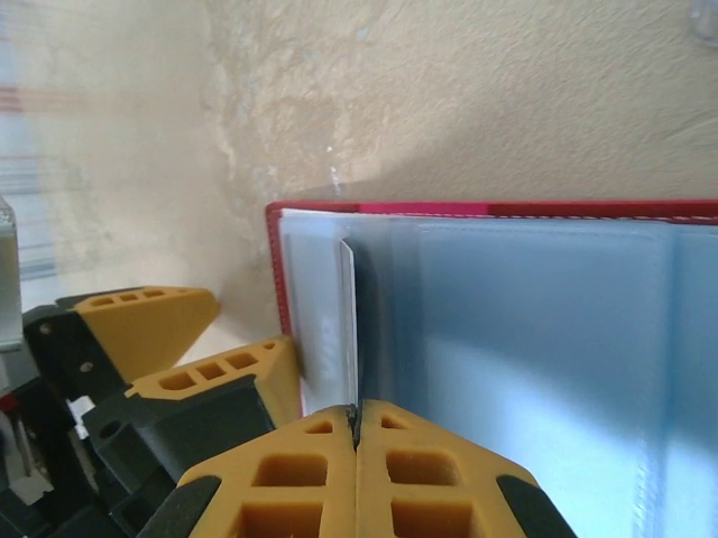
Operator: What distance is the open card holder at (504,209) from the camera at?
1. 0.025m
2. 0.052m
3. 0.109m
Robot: 3
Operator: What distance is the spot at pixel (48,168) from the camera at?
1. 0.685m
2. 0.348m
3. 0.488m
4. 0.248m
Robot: 3
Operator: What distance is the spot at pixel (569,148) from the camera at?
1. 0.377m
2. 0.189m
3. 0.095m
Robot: 3
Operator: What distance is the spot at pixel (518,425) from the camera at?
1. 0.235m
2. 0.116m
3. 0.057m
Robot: 2
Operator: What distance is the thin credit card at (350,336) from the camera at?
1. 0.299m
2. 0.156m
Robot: 2
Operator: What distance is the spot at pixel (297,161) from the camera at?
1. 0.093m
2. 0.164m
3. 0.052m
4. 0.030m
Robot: 2
